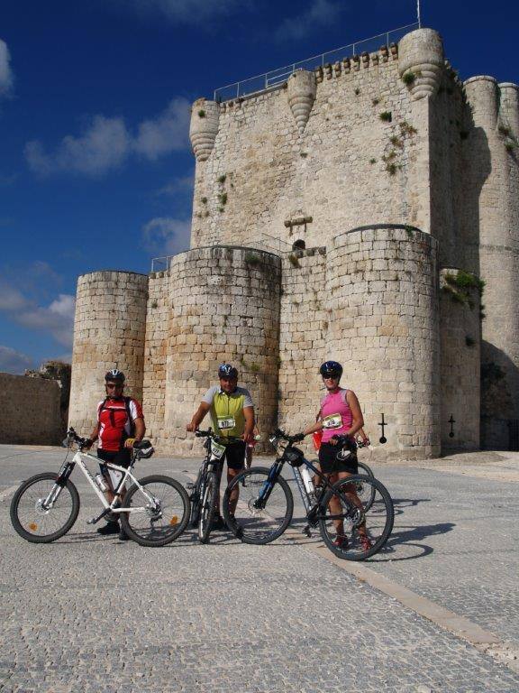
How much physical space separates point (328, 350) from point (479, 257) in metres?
11.1

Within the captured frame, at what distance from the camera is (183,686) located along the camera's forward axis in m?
2.67

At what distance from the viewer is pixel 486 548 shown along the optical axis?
5570mm

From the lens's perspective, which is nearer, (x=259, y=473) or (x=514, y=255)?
(x=259, y=473)

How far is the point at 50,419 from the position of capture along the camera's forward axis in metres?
28.7

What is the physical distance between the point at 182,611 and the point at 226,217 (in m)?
26.1

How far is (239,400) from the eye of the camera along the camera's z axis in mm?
6320

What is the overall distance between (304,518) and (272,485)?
1524 mm

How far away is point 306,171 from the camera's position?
2617 centimetres

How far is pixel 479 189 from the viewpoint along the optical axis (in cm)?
2570

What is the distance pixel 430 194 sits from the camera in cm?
2214

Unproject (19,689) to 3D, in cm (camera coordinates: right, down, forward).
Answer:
(-101, 145, 261)

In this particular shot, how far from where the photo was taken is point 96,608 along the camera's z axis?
368 centimetres

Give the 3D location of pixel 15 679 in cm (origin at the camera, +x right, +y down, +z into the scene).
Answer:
(-107, 146, 270)

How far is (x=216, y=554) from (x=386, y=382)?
11397 mm

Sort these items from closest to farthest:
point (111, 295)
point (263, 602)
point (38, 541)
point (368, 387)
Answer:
point (263, 602)
point (38, 541)
point (368, 387)
point (111, 295)

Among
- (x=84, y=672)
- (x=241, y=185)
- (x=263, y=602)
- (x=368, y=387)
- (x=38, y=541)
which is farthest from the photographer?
(x=241, y=185)

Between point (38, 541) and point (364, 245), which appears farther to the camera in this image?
point (364, 245)

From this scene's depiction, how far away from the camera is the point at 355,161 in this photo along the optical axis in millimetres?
24516

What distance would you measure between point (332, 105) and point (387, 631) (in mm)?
25437

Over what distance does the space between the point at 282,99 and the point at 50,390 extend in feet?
55.9

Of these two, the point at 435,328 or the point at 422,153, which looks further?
the point at 422,153

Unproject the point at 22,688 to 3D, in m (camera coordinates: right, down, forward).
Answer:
(-1.01, 1.45, 2.62)
